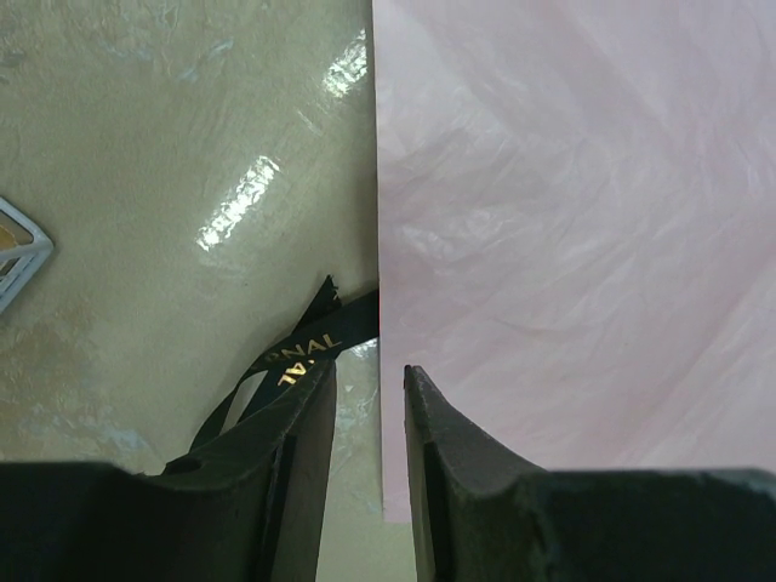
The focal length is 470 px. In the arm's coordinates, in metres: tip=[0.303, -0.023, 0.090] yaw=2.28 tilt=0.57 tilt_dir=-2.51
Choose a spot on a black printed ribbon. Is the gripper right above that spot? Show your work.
Black printed ribbon: pixel (330, 327)
Going straight down, the gripper lands at: (368, 305)
Gap right in the image: about -0.017 m
Gap up in the image: about -0.009 m
Image right, in the arm's axes = (cos(yaw), sin(yaw)) = (cos(2.28), sin(2.28)) = (-0.651, 0.759)
Image up, in the arm's axes = (-sin(yaw), cos(yaw)) = (-0.759, -0.651)
Move = gap right * image right + gap up * image up = -0.017 * (-0.651, 0.759) + (-0.009) * (-0.759, -0.651) = (0.018, -0.007) m
Target = tip + move = (0.303, -0.023) + (0.018, -0.007) = (0.321, -0.030) m
Distance to move = sqrt(0.018^2 + (-0.007)^2) = 0.019 m
Lined up (within 0.02 m)? 0.019 < 0.02, so yes
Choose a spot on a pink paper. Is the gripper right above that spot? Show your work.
Pink paper: pixel (577, 150)
Going straight down, the gripper lands at: (368, 305)
Gap right in the image: about 0.088 m
Gap up in the image: about 0.069 m
Image right, in the arm's axes = (cos(yaw), sin(yaw)) = (cos(2.28), sin(2.28)) = (-0.651, 0.759)
Image up, in the arm's axes = (-sin(yaw), cos(yaw)) = (-0.759, -0.651)
Move = gap right * image right + gap up * image up = 0.088 * (-0.651, 0.759) + 0.069 * (-0.759, -0.651) = (-0.110, 0.022) m
Target = tip + move = (0.303, -0.023) + (-0.110, 0.022) = (0.193, -0.001) m
Distance to move = sqrt((-0.110)^2 + 0.022^2) = 0.112 m
Lined up (within 0.02 m)? 0.112 >= 0.02, so no
